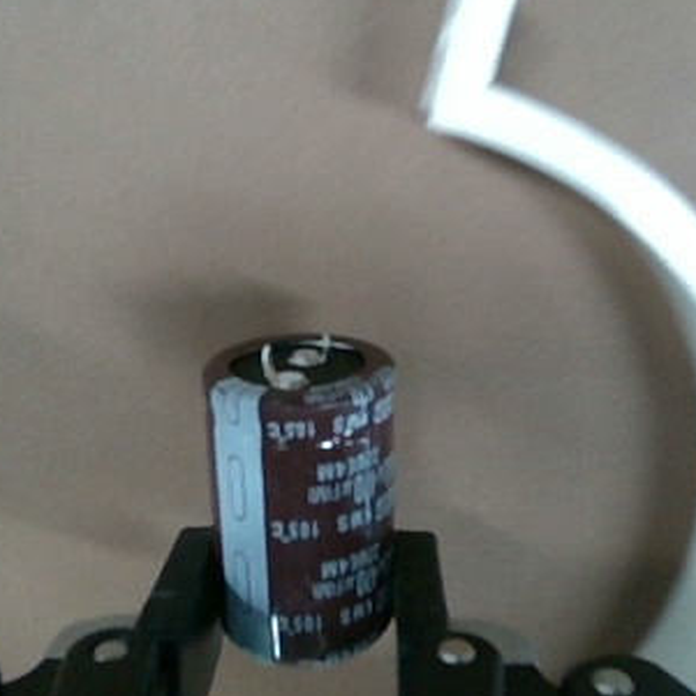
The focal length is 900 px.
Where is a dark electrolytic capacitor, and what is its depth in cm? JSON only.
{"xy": [304, 495], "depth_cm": 13.4}
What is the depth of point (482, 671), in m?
0.114
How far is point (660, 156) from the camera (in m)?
0.165
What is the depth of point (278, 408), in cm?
13.0
